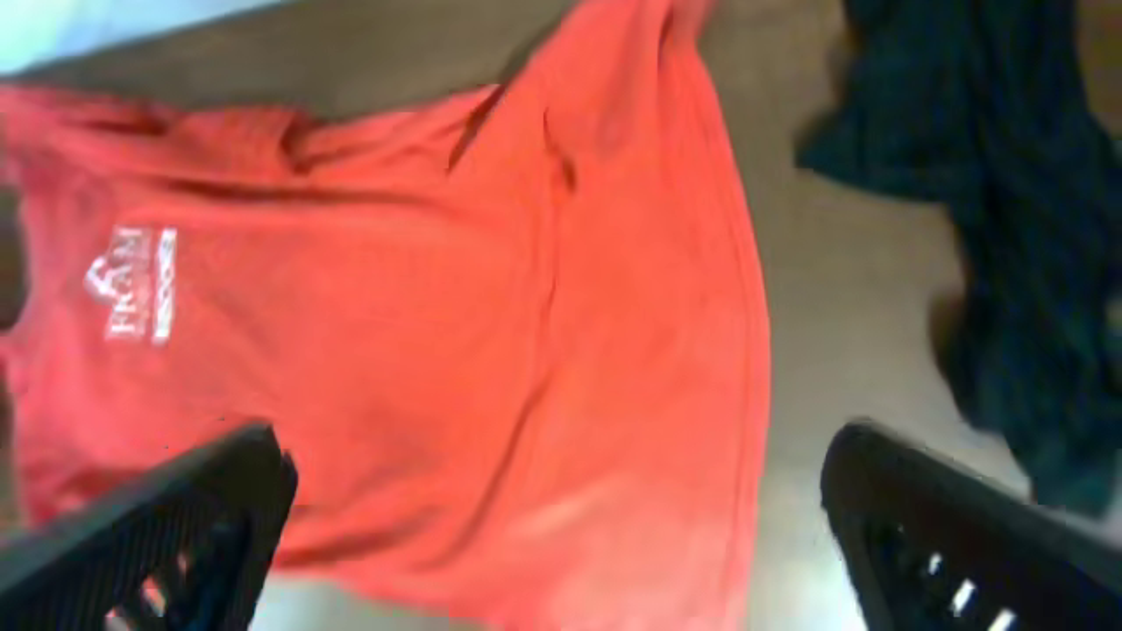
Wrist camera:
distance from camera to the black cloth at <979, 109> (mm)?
Approximately 357 mm
